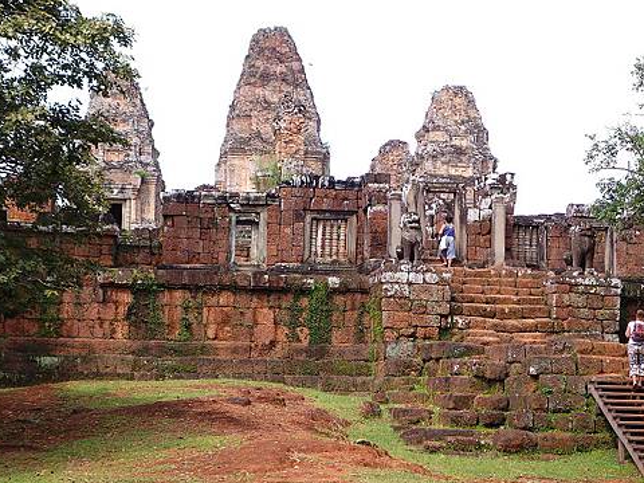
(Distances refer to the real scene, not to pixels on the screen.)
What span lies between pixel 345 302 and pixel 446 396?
530 centimetres

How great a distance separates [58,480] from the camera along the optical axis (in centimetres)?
1312

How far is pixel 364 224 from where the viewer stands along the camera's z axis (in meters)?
24.9

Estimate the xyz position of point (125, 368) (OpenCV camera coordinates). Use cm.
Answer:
(-352, 227, 2157)

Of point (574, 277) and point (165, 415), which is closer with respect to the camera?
point (165, 415)

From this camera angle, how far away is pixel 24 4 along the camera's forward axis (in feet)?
49.7

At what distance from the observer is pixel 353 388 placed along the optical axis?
2121cm

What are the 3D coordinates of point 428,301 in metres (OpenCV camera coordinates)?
(1.82, 1.02, 20.49)

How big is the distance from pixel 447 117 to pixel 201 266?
20589 millimetres

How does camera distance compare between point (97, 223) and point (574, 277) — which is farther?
point (574, 277)

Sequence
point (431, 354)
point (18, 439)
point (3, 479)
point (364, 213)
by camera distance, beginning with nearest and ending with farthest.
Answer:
1. point (3, 479)
2. point (18, 439)
3. point (431, 354)
4. point (364, 213)

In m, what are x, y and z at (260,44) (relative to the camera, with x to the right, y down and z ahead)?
(-2.19, -7.06, 43.17)

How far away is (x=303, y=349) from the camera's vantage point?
22112 millimetres

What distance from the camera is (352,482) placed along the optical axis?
12.7m

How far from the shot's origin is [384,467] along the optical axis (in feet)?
45.5

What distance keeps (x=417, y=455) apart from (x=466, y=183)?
36.4 ft

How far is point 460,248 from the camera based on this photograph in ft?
81.1

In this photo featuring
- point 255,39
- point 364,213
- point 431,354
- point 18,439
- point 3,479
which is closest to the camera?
point 3,479

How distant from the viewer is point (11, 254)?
1477 centimetres

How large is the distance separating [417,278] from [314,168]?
19293 millimetres

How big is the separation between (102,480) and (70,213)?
4.58 meters

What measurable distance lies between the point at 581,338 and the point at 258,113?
2479 cm

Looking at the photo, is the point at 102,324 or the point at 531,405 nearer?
the point at 531,405
